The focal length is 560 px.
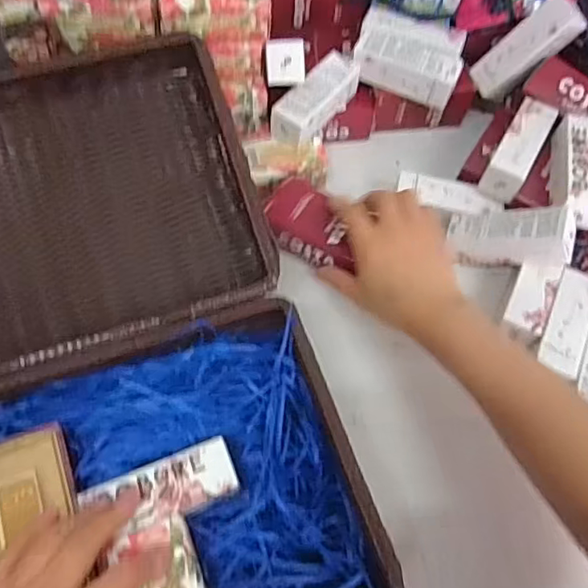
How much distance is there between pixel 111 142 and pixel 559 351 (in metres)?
0.41

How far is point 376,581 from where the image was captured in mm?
324

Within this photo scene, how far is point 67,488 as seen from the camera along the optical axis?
36.6 cm

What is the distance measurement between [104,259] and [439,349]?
0.892 ft

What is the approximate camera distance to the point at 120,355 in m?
0.39

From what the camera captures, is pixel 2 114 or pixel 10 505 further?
pixel 2 114

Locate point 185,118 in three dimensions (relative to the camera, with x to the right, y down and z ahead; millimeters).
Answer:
(-92, -149, 470)

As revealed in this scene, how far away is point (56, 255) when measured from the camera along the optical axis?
0.44 metres

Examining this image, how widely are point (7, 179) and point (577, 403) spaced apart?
0.44m

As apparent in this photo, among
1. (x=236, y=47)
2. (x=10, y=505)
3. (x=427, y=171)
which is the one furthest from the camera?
(x=427, y=171)

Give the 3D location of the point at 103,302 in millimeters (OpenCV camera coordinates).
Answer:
(-151, 7, 442)

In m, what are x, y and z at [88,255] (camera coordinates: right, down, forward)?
(-0.165, -0.031, 0.447)

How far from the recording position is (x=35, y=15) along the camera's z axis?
45.2 cm

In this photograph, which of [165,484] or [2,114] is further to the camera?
[2,114]

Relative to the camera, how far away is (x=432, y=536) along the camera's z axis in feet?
1.39

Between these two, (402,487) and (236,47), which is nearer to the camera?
(402,487)

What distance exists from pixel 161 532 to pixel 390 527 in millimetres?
174

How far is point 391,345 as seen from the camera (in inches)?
18.86

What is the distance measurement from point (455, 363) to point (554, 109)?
292 mm

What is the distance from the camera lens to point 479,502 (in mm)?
429

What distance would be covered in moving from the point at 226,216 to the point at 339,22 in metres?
0.30

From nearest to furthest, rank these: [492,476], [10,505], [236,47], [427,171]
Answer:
[10,505], [492,476], [236,47], [427,171]

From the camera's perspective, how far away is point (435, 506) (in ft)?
1.41
